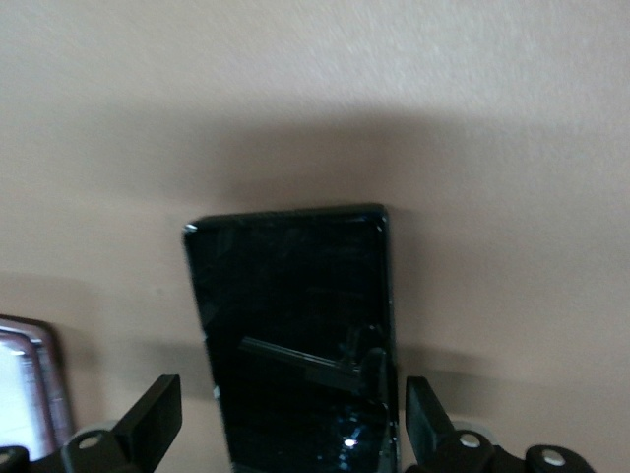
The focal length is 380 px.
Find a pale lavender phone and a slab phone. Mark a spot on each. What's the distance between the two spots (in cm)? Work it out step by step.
Pale lavender phone: at (25, 379), depth ≈ 15.8 cm
Slab phone: at (291, 325), depth ≈ 13.2 cm
Offset in the image plane ≈ 11.7 cm
Depth offset = 15.8 - 13.2 = 2.6 cm
Distance = sqrt(offset in the image plane^2 + depth offset^2) = sqrt(11.7^2 + 2.6^2) = 12.0 cm
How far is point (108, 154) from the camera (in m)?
0.135
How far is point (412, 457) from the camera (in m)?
0.163
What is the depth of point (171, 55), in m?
0.120
